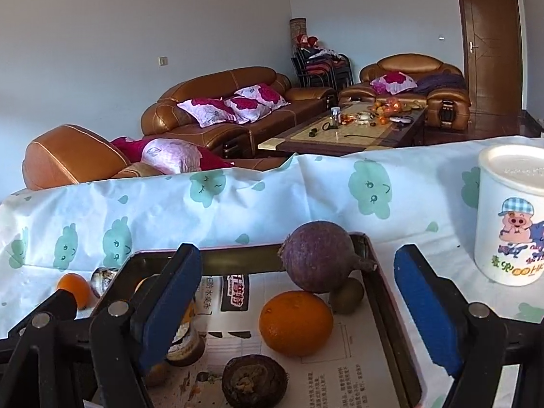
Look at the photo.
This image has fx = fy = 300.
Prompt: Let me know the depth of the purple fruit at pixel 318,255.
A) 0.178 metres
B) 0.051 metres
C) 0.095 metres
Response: A)

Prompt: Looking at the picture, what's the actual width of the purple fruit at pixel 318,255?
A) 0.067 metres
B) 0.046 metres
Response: B)

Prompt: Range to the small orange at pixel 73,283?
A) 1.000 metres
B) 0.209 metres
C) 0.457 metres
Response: B)

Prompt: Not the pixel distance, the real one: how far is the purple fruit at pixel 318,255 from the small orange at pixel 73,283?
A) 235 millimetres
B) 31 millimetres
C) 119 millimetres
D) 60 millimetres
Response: A)

